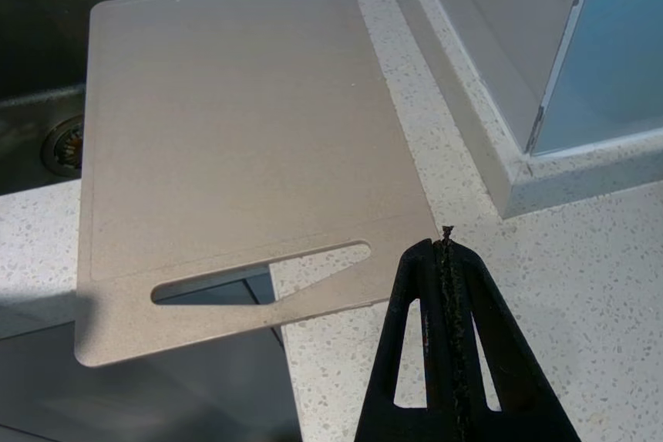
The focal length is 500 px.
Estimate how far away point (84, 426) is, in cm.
59.9
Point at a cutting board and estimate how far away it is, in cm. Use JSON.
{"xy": [237, 134], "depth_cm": 39.5}
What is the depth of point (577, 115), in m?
0.304
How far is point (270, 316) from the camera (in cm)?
32.3
